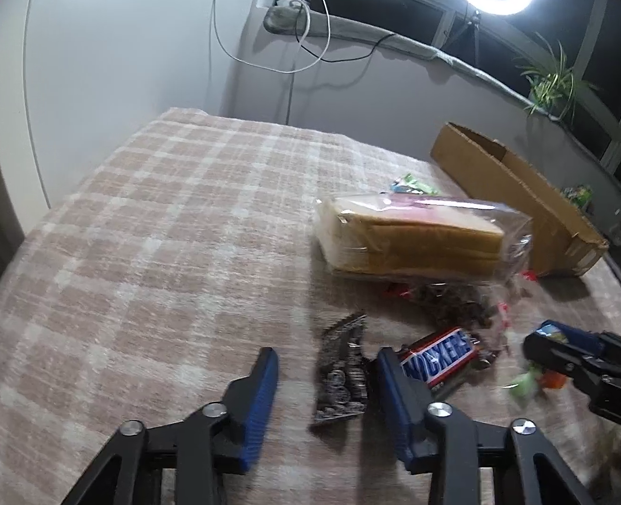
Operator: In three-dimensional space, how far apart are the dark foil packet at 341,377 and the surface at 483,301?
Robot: roughly 10.6 cm
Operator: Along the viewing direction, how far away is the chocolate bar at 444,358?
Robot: Somewhere near 11.5 cm.
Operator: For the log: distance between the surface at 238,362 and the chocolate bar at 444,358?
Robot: Around 9.2 cm.
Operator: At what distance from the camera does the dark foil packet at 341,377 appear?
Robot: Somewhere near 10.5 cm.
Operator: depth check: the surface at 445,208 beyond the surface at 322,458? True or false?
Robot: true
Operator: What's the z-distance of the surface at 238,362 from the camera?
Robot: Maybe 11.6 cm.
